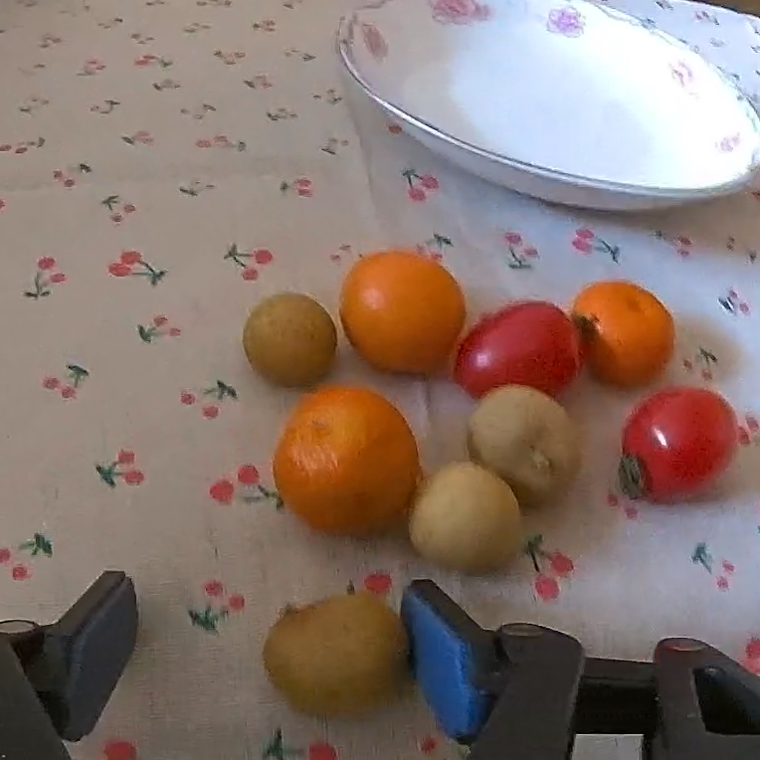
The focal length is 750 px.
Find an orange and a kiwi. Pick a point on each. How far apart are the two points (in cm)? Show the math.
Orange: at (344, 467), depth ≈ 16.5 cm
Kiwi: at (333, 656), depth ≈ 14.4 cm
Offset in the image plane ≈ 3.7 cm
Depth offset = 16.5 - 14.4 = 2.1 cm
Total distance = √(offset in the image plane² + depth offset²) = √(3.7² + 2.1²) = 4.3 cm
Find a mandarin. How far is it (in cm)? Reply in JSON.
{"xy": [626, 328], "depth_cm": 19.7}
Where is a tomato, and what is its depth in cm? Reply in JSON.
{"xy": [681, 436], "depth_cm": 17.4}
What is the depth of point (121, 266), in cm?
23.7
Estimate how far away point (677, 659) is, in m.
0.087
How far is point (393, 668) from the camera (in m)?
0.147
